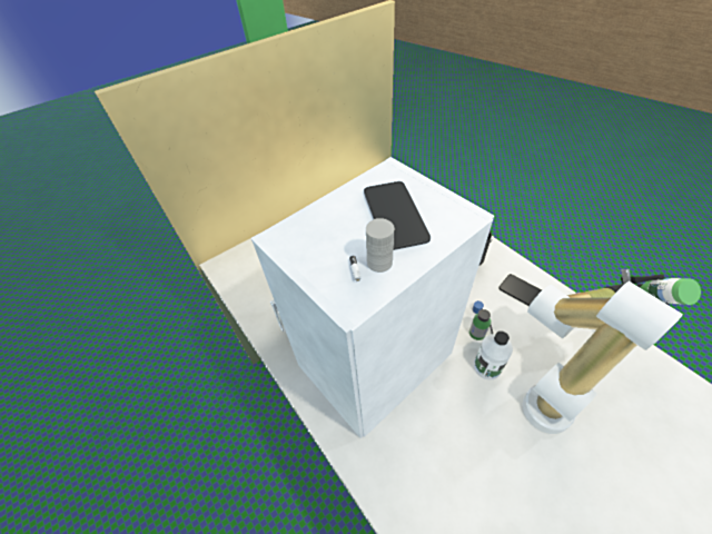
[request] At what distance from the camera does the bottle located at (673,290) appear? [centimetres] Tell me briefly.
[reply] 81cm, roughly.
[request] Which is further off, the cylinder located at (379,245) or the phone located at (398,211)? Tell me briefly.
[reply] the phone
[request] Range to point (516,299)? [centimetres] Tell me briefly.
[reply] Estimated at 107cm.
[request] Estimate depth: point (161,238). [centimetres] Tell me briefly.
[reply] It's 236cm away.
